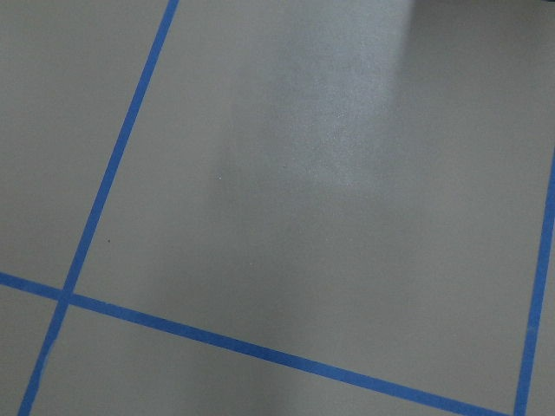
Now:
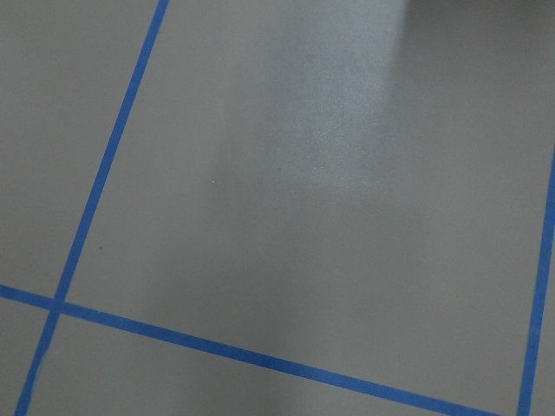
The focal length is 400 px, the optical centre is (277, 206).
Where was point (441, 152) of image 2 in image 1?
[444, 154]
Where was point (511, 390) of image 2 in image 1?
[508, 387]
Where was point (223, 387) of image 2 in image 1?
[226, 379]
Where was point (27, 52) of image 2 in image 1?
[39, 49]
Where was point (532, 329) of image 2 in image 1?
[530, 328]
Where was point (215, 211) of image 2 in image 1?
[221, 207]
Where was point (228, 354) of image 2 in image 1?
[232, 346]
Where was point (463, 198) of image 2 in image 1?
[464, 198]
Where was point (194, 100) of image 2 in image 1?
[202, 98]
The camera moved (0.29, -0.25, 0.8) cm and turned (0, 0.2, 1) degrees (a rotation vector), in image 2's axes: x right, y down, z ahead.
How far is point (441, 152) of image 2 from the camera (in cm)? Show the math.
In image 1: (444, 154)
Lens distortion: small
Without the rotation = (444, 154) rotated by (0, -0.2, -1) degrees = (441, 151)
Disparity in y = 151 - 152 = -1 px, too small to triangulate
Depth by eye ≈ 36.7 cm
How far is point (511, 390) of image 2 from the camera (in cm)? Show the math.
In image 1: (508, 387)
Lens distortion: small
Without the rotation = (508, 387) rotated by (0, -0.2, -1) degrees = (509, 383)
Disparity in y = 383 - 390 = -7 px, too small to triangulate
Depth by eye ≈ 33.2 cm
